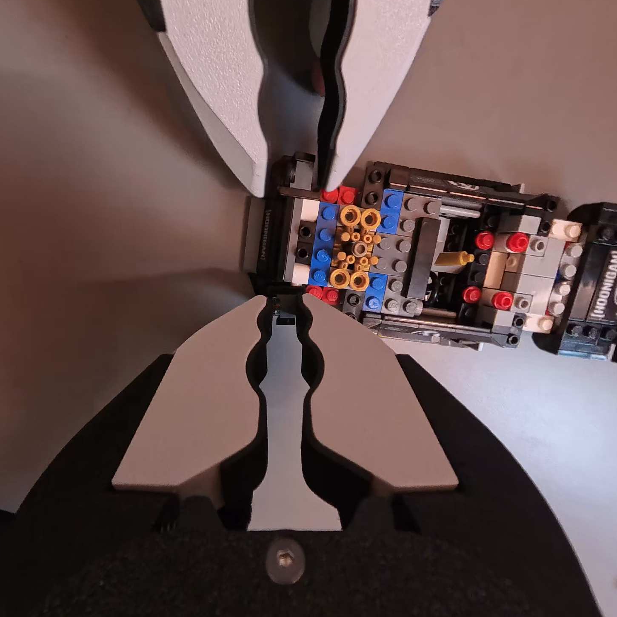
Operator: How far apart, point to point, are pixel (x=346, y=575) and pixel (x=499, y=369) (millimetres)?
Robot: Approximately 167 millimeters.
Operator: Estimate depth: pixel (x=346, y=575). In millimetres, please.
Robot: Somewhere near 47 millimeters.
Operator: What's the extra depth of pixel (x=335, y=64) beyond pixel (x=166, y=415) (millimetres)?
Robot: by 25 millimeters
